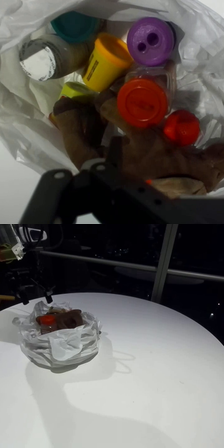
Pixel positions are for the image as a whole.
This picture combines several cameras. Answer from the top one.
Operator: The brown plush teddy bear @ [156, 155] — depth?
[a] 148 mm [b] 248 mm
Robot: b
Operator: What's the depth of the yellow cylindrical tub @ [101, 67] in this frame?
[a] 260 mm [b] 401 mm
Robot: a
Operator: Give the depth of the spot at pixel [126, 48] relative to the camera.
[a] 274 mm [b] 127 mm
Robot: a
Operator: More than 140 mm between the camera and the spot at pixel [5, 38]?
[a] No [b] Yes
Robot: b
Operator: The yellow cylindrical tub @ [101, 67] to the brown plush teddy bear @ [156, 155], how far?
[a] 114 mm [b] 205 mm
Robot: a
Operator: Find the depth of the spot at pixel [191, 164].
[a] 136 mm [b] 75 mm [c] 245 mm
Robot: c
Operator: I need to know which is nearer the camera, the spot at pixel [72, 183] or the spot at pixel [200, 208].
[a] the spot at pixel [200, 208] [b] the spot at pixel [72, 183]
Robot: a
